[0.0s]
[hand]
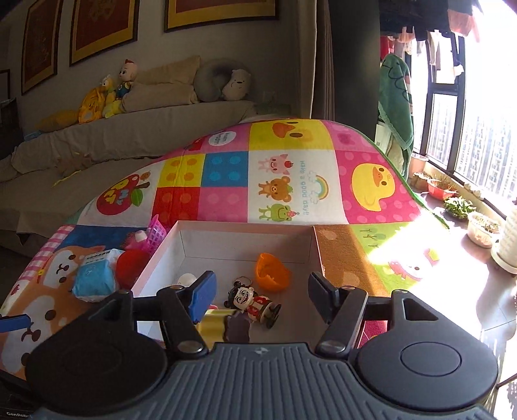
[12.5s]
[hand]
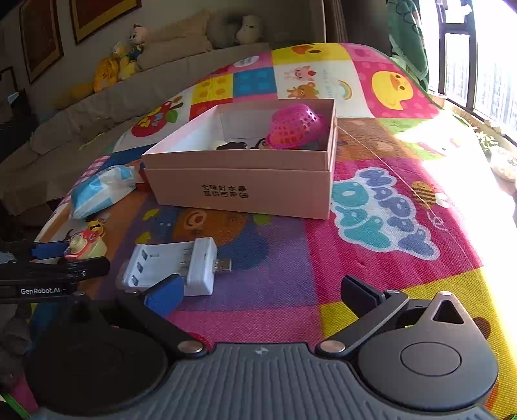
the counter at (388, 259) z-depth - 173 mm
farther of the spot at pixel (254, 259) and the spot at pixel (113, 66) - The spot at pixel (113, 66)
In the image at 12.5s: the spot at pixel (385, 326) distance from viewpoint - 66 mm
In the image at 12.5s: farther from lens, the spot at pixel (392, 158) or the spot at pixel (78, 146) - The spot at pixel (78, 146)
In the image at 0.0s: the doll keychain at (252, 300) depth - 262 mm
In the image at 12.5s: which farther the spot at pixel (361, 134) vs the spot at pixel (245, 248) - The spot at pixel (361, 134)
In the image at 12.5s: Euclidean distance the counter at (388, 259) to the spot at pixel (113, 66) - 1890 mm
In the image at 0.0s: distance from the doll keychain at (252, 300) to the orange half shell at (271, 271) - 57 mm
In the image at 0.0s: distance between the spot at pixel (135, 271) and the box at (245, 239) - 164 mm
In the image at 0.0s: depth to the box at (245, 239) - 341 mm
